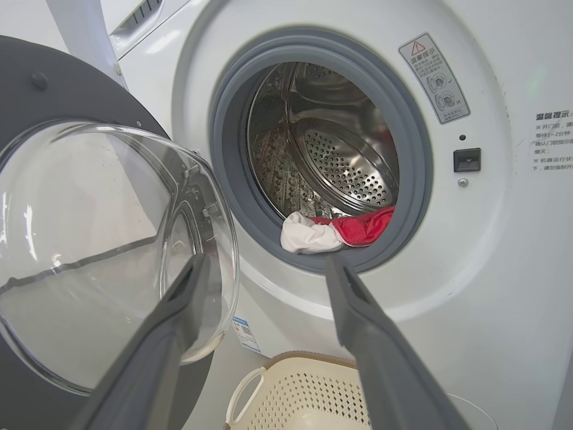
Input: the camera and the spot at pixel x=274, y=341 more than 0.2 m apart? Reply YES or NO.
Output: YES
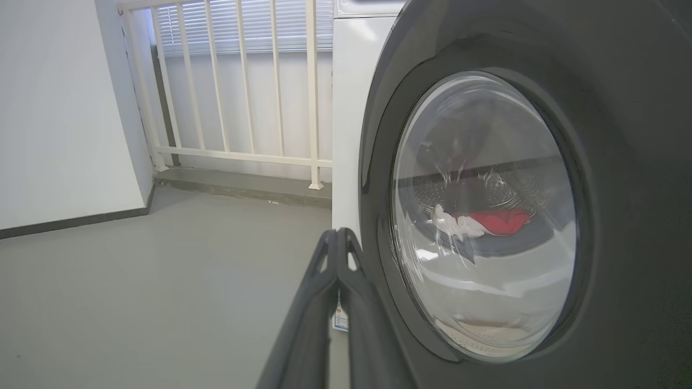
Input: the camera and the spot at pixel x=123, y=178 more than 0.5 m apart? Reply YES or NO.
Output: YES
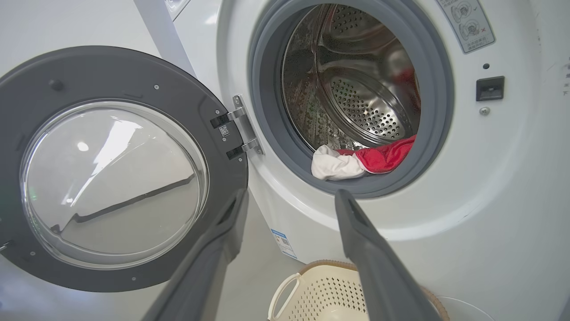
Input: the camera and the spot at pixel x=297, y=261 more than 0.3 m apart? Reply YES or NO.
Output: YES
